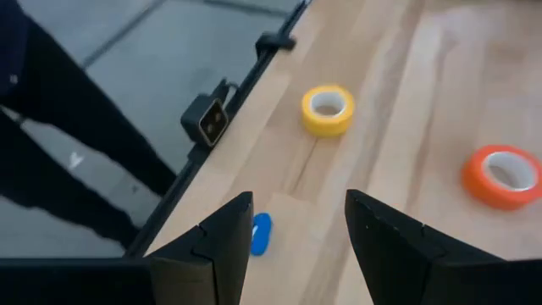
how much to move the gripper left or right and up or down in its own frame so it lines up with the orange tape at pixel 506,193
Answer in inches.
8.1 in to the right, then 2.6 in down
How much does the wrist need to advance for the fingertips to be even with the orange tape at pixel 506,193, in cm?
Roughly 12.5 cm
